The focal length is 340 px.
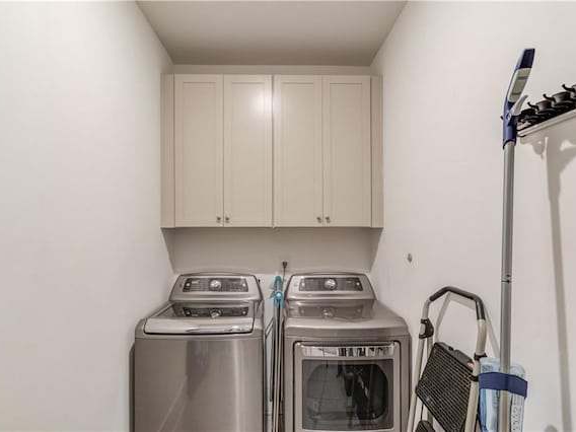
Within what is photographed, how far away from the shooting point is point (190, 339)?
1709 mm

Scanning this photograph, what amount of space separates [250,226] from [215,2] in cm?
126

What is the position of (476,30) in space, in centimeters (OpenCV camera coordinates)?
(65, -64, 117)

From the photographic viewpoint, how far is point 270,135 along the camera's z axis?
7.29ft

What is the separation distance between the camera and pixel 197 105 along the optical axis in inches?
87.6

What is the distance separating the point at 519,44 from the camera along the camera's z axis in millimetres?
968

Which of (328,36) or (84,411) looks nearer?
(84,411)

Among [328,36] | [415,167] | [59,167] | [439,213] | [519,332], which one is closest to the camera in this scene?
[519,332]

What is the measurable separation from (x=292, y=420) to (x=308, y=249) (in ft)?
3.65

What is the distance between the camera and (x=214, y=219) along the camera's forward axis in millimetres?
2225

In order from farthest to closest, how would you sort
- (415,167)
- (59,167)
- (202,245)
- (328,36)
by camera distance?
1. (202,245)
2. (328,36)
3. (415,167)
4. (59,167)

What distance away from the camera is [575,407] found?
0.79m

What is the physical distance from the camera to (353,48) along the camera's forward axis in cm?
224

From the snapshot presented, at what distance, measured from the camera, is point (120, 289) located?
1603mm

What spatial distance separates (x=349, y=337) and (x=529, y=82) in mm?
1290

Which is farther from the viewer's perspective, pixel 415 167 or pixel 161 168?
pixel 161 168

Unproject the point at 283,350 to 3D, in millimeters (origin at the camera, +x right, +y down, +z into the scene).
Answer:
(-23, 690, 1761)

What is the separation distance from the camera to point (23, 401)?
102 cm

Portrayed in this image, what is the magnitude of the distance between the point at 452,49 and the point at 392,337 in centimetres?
132

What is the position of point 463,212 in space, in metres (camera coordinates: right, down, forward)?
(0.65, -0.01, 1.25)

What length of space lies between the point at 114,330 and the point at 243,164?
1.18 meters

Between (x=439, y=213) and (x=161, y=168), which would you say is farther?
(x=161, y=168)

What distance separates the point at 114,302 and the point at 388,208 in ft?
5.14
